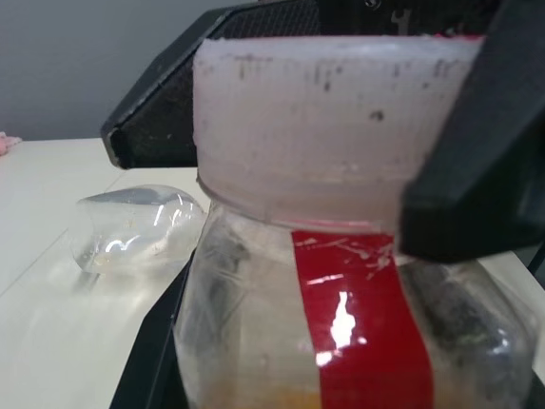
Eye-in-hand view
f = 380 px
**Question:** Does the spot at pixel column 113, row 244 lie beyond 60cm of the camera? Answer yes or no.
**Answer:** No

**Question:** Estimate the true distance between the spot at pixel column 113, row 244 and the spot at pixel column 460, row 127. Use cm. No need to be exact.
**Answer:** Roughly 27cm

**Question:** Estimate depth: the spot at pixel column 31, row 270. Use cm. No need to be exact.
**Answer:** Roughly 32cm

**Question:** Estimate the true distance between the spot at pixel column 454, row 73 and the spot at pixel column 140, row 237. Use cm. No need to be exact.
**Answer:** Roughly 25cm

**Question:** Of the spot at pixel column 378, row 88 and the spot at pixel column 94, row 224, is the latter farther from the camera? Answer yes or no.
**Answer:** Yes

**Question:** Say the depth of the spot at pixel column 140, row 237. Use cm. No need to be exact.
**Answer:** Roughly 28cm

